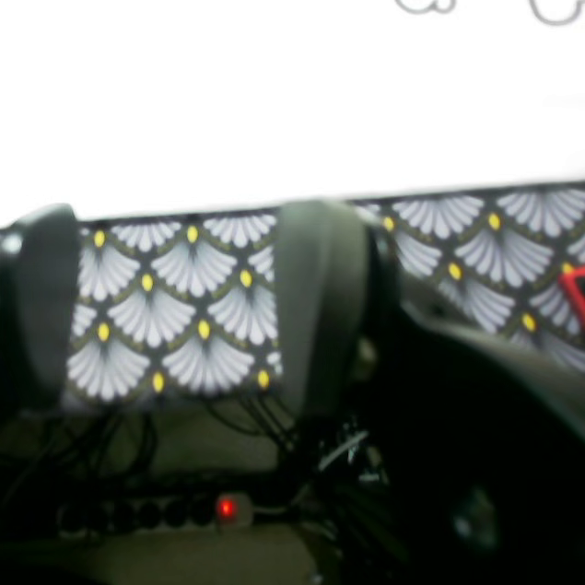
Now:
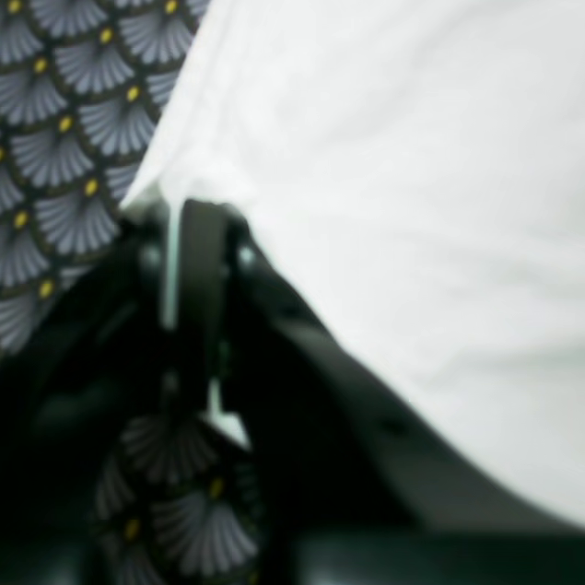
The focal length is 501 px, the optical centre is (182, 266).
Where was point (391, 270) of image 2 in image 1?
[96, 1]
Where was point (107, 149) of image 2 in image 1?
out of view
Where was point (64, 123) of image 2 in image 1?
out of view
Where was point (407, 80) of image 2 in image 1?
out of view
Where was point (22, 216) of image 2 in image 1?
out of view
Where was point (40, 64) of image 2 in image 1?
out of view
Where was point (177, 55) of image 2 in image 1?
out of view
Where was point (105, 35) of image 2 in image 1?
out of view
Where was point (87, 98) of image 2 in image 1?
out of view
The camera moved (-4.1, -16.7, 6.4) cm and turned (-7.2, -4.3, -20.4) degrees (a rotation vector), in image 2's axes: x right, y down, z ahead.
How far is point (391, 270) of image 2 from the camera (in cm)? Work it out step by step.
Match in image 1: (96, 1)
Lens distortion: small
Without the rotation = (96, 1) rotated by (7.2, 4.3, 20.4) degrees = (245, -92)
Shift in y = -92 - 270 = -362 px
Pixels from centre = -92 - 266 = -358 px
Depth = (focal length × move down - pixels from centre × move ahead) / shift = (501 × (-16.7) - (-358) × 6.4) / (-362) = (-8366.7 - (-2291.2)) / (-362) = -6075.5 / (-362) = 16.8 cm
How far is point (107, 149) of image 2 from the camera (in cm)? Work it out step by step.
Match in image 1: out of view, so can't triangulate
Estimated depth ≈ 18.7 cm
